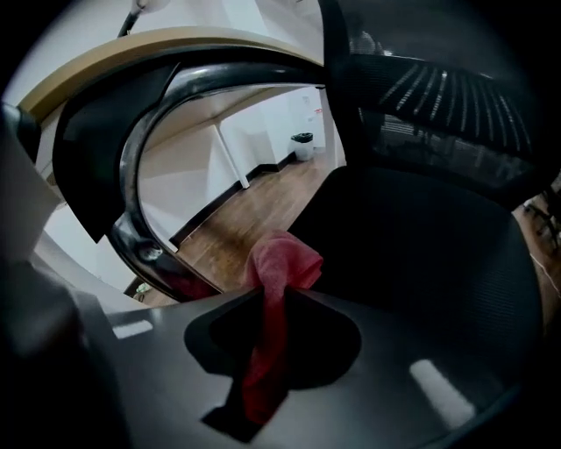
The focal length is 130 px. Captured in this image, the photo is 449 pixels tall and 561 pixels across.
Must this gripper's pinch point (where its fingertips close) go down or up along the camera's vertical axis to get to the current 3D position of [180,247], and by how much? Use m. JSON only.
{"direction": "down", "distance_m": 0.172}

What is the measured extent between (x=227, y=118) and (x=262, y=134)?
377mm

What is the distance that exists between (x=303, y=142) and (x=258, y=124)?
550 millimetres

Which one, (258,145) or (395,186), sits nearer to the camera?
(395,186)

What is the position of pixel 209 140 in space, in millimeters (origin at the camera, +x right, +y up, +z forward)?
(-602, 694, 961)

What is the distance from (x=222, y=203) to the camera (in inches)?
49.33

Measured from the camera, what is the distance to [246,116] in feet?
3.59

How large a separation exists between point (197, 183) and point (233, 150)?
1.498ft

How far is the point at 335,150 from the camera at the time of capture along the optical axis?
598 mm

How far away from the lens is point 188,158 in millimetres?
880

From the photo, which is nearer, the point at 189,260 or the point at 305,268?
the point at 305,268

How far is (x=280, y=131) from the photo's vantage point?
1.29m

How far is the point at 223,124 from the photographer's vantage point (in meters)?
0.98

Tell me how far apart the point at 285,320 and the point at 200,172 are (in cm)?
124.0

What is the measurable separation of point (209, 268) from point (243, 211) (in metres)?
0.52

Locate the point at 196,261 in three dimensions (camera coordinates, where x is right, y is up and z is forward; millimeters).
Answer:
(-561, -277, 801)

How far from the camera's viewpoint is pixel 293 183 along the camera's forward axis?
3.926 ft

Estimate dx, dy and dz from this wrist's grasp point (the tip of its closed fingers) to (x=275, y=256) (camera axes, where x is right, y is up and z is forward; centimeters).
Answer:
(0.4, 2.2, 0.8)

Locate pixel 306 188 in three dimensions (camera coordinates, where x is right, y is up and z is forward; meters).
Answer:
(0.233, 0.282, 1.093)

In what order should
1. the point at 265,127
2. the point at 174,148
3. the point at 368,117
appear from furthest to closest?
1. the point at 265,127
2. the point at 174,148
3. the point at 368,117

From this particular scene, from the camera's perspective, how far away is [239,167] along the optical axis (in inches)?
48.88

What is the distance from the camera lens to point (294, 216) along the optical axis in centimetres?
88.7

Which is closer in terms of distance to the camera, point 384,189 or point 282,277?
point 282,277

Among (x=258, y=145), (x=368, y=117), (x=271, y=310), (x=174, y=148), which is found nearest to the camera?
(x=271, y=310)

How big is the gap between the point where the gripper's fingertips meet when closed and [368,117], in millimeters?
291

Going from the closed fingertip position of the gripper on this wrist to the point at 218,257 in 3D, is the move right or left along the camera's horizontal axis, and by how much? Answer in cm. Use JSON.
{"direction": "left", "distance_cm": 37.6}

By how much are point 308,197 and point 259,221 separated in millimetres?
417
